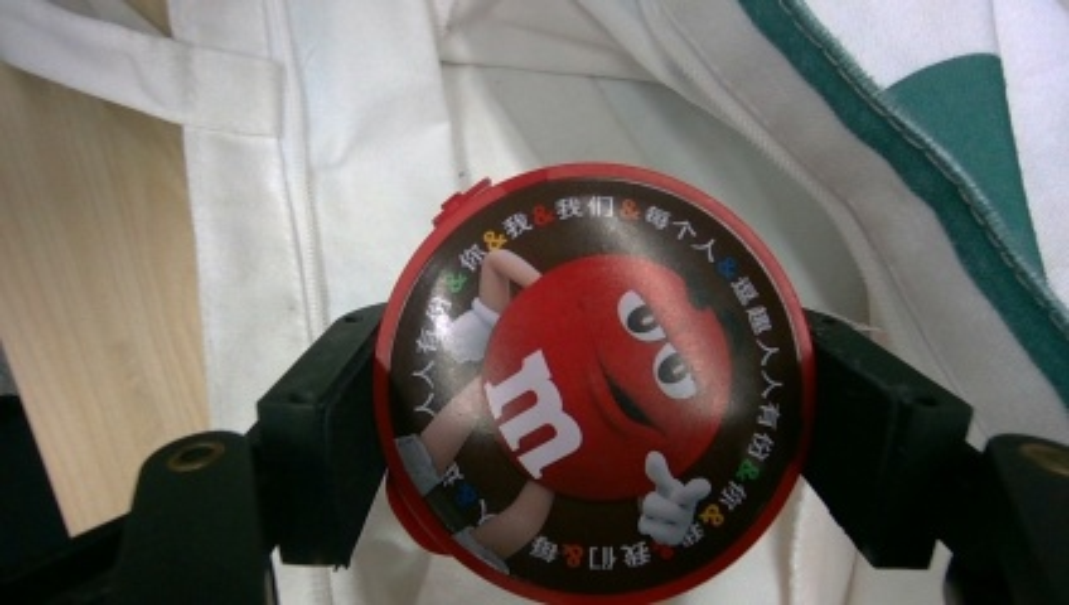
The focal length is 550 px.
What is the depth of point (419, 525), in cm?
8.4
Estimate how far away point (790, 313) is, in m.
0.077
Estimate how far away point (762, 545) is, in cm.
14.0
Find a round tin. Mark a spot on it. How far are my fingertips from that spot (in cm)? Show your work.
Where the fingertips would meet: pixel (576, 334), depth ≈ 11.2 cm
Round tin: pixel (596, 354), depth ≈ 7.6 cm
Forward = object depth - fingertip depth = 7.6 - 11.2 = -3.6 cm
Right of the fingertips ≈ 0.0 cm
Down from the fingertips ≈ 0.1 cm
Straight-line distance = √(forward² + right² + down²) = √((-3.6)² + 0.0² + 0.1²) = 3.6 cm
